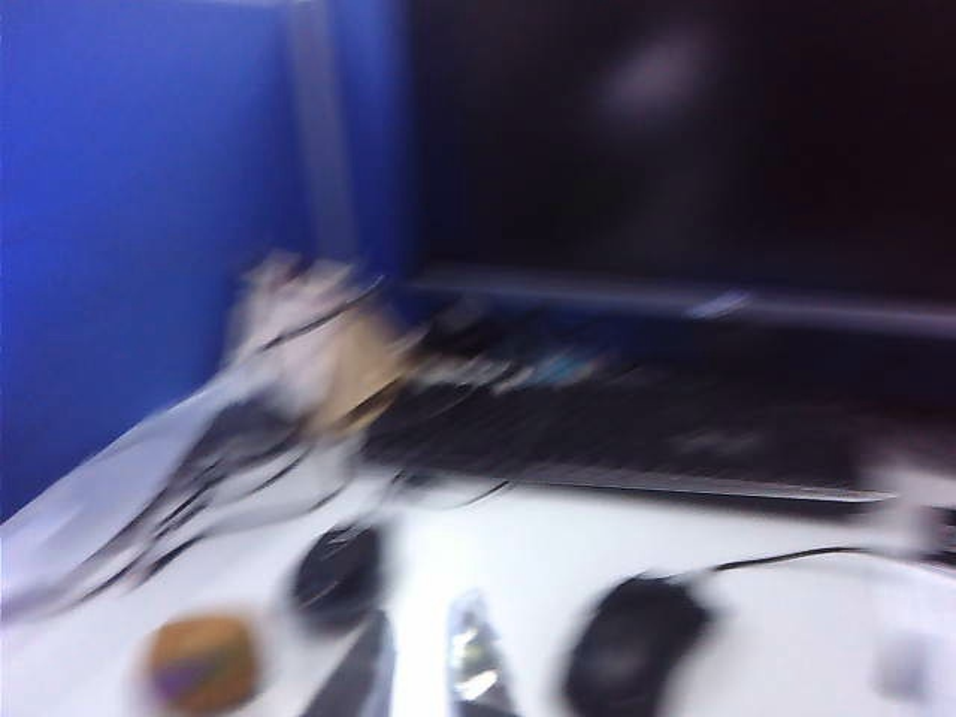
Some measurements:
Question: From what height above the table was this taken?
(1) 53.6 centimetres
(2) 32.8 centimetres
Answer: (2) 32.8 centimetres

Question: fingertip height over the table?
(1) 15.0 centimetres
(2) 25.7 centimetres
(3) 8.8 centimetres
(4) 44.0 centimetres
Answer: (2) 25.7 centimetres

